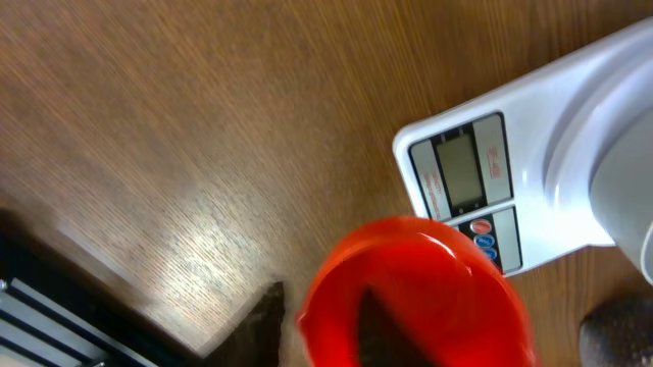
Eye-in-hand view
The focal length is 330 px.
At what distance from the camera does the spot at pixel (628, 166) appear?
6.7 inches

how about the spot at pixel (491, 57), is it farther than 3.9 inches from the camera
Yes

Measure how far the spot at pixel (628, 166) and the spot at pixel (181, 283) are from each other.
11.0 inches

